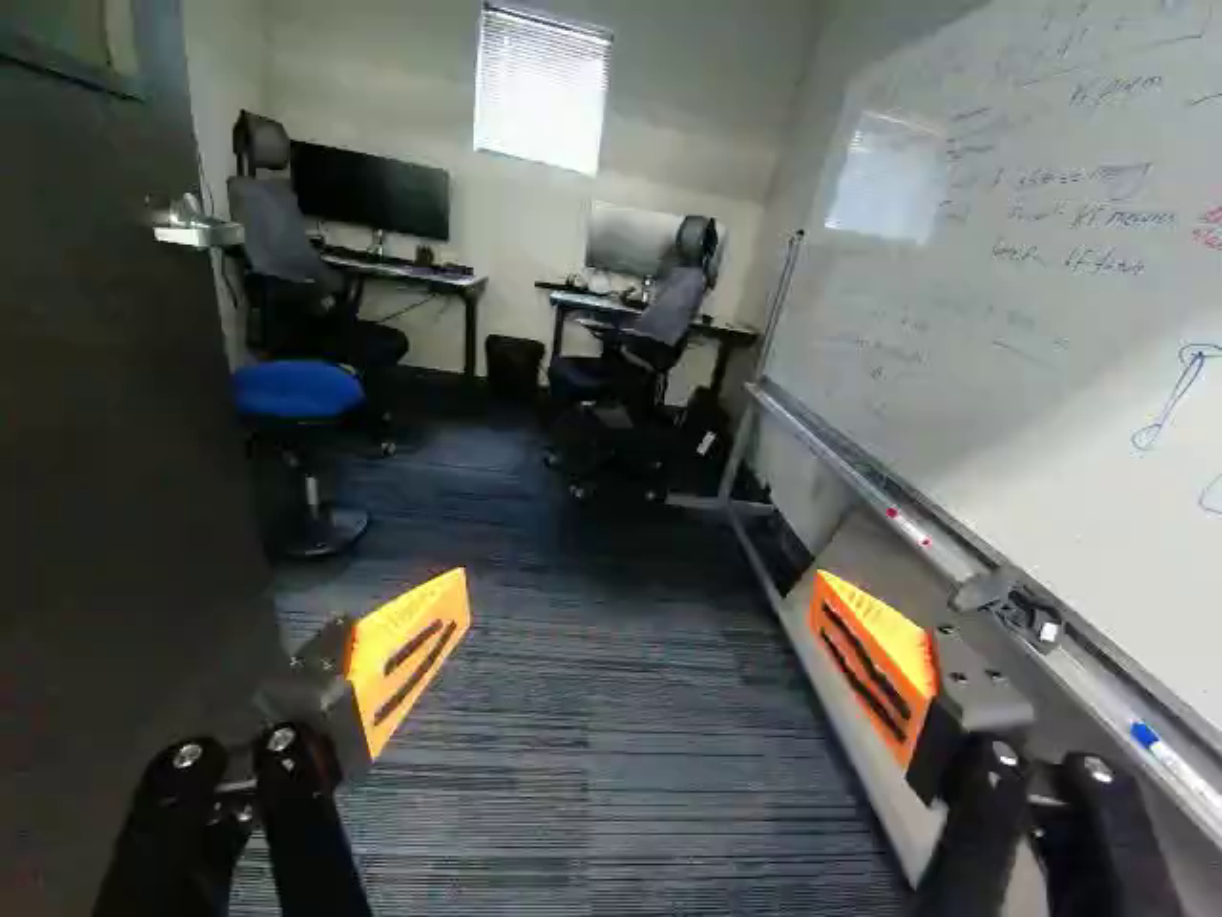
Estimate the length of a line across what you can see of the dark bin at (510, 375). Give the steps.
Physical span: about 39.5 cm
Edge pixels: (507, 399), (515, 338)
Span in pixels = sqrt((515 - 507)^2 + (399 - 338)^2) = 62 px
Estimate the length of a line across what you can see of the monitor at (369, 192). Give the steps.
Physical span: about 35.7 cm
Edge pixels: (363, 224), (376, 157)
Span in pixels = sqrt((376 - 363)^2 + (224 - 157)^2) = 68 px
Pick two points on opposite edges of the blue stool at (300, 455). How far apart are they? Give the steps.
Physical span: about 59.7 cm
Edge pixels: (297, 361), (304, 557)
Span in pixels = sqrt((304 - 297)^2 + (557 - 361)^2) = 196 px
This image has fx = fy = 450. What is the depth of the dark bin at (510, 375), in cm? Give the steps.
Depth = focal length * physical span / span in pixels = 450 * 39.5 / 62 = 286.7 cm
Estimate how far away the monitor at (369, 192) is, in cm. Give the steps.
Depth = focal length * physical span / span in pixels = 450 * 35.7 / 68 = 236.3 cm
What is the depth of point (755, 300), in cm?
286.3
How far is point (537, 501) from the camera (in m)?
2.039
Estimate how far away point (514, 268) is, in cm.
290.9
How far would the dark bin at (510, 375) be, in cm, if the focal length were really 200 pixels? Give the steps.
Depth = focal length * physical span / span in pixels = 200 * 39.5 / 62 = 127.4 cm
